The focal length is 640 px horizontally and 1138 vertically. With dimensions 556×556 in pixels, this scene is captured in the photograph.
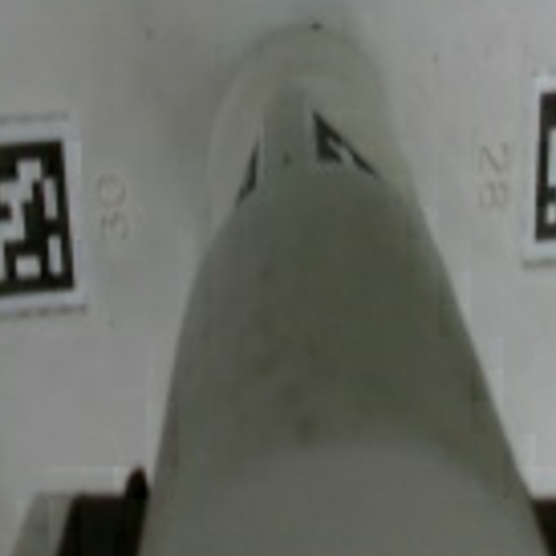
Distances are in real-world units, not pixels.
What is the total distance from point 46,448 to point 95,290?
26 mm

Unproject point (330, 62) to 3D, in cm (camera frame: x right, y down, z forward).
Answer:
(1.1, -2.5, 13.0)

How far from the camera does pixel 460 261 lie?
0.147 meters

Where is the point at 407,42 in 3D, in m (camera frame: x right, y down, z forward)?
(0.028, -0.028, 0.136)

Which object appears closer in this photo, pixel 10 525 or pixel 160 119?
pixel 160 119

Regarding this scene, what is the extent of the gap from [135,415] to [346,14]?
0.072 m

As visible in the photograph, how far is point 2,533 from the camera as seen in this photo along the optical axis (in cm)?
15.9

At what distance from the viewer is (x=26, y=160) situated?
0.460ft

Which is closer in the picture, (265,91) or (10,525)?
(265,91)

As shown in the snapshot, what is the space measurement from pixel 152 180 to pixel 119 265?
0.014m

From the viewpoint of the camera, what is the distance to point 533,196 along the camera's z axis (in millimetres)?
144

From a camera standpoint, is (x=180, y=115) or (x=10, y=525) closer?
(x=180, y=115)

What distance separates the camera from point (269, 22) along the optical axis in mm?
135

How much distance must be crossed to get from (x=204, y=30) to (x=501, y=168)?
0.068 m

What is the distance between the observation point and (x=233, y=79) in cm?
13.7

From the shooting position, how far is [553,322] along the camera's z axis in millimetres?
150

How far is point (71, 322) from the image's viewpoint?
148 millimetres

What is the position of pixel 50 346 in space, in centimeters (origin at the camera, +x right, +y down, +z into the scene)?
(-5.2, 0.9, 15.0)

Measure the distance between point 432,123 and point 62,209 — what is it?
0.270 feet

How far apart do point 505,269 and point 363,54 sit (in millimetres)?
44

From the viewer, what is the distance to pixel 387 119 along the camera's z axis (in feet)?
0.454
